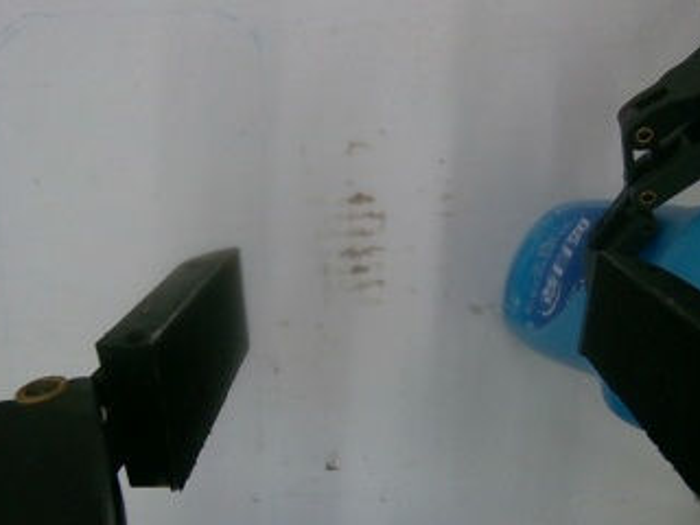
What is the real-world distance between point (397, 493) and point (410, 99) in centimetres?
25.9

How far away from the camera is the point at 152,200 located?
31.2cm

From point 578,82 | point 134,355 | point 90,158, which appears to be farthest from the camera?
point 90,158

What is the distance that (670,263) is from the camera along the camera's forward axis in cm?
14.9

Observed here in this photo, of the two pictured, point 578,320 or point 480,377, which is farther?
point 480,377

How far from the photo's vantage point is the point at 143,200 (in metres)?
0.312

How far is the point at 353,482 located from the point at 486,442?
93 mm

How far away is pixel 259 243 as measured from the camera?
0.310 metres

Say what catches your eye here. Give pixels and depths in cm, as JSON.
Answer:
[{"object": "blue bottle", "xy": [547, 272], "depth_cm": 23.2}]

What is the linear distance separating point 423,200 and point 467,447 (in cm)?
16.6

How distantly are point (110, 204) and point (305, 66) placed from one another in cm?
15.4

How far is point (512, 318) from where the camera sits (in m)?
0.269

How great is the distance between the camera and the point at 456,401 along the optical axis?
31.0cm

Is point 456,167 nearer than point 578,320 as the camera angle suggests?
No

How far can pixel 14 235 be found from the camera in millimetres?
320

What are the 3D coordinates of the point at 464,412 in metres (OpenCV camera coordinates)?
(0.076, 0.099, 0.311)

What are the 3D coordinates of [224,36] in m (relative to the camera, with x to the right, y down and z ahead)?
(-0.079, -0.142, 0.300)

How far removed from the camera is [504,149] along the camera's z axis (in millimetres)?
294
